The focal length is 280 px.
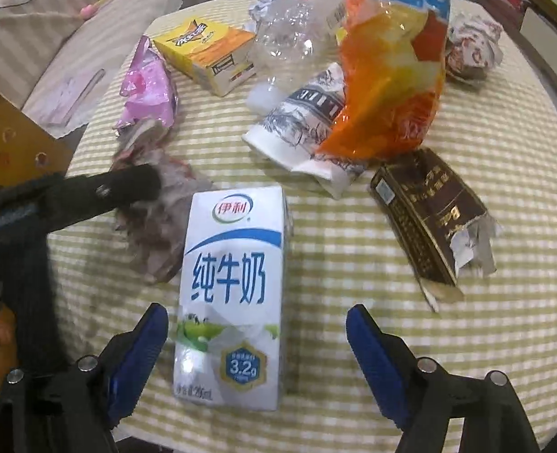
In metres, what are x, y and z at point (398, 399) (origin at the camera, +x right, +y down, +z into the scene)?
(0.037, 0.050, 0.065)

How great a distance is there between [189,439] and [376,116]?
0.203 meters

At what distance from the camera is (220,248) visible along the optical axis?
120mm

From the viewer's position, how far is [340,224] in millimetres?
159

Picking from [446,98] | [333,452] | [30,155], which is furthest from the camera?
[30,155]

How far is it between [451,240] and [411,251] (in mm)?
23

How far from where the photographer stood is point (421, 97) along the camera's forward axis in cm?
11.0

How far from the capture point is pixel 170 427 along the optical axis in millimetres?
128

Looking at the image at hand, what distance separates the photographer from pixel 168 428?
5.04 inches

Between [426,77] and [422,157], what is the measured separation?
58 millimetres

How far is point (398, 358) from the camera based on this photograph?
0.253 feet

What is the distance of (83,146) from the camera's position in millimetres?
244

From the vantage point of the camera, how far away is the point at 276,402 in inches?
3.68

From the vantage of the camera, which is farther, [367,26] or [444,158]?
[444,158]

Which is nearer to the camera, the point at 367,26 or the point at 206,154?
the point at 367,26

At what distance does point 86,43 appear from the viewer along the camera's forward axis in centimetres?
56.7

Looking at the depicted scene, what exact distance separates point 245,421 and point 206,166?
167 mm

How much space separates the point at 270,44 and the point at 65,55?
933 mm

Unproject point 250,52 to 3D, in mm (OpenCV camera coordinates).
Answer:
(-20, -142, 195)

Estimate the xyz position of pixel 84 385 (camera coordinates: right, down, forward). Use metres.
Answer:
(-0.054, 0.045, 0.055)

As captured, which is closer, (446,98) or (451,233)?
(451,233)

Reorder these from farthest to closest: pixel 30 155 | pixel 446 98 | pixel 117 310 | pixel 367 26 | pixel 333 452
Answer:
pixel 30 155, pixel 446 98, pixel 117 310, pixel 333 452, pixel 367 26

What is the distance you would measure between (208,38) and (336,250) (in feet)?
0.675
